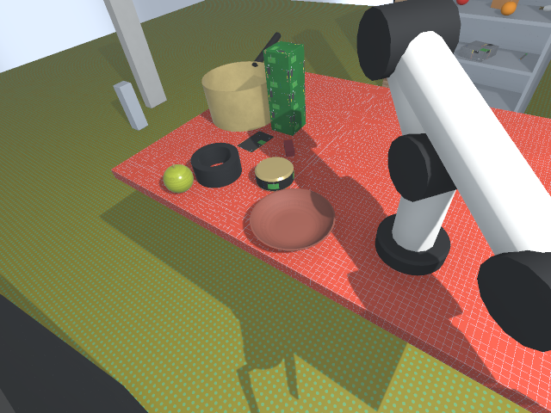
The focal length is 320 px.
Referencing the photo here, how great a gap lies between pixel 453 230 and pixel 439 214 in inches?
6.17

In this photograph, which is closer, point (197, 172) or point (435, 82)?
point (435, 82)

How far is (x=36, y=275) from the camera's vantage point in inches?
61.14

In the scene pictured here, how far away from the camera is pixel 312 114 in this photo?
90.4 centimetres

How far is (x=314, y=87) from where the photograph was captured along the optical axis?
1.026 m

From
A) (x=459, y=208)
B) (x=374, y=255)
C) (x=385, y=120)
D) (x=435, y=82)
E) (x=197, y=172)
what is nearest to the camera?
(x=435, y=82)

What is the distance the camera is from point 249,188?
2.288 feet

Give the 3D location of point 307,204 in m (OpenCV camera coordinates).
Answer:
(0.064, -0.004, 0.628)

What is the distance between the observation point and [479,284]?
32.7 cm

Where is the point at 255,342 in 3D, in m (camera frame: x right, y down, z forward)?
(-0.078, 0.527, 1.224)

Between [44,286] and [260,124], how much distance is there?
1370 millimetres

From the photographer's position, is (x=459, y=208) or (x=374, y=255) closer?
(x=374, y=255)

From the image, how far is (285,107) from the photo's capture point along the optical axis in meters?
0.784

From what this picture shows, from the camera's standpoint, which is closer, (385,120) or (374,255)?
(374,255)

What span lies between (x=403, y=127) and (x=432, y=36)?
0.107 metres

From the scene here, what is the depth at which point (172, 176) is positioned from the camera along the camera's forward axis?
664 millimetres

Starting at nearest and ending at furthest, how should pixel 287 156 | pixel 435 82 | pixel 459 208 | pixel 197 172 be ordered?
1. pixel 435 82
2. pixel 459 208
3. pixel 197 172
4. pixel 287 156

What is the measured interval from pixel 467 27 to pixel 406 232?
81.68 inches

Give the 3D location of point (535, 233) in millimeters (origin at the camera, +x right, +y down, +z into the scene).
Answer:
(233, 24, 285)

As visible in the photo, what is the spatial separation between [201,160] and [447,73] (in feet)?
1.730

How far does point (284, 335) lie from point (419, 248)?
2.896 feet

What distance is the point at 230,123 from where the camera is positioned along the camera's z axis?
2.811 feet

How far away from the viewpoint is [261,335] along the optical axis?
124.1 centimetres
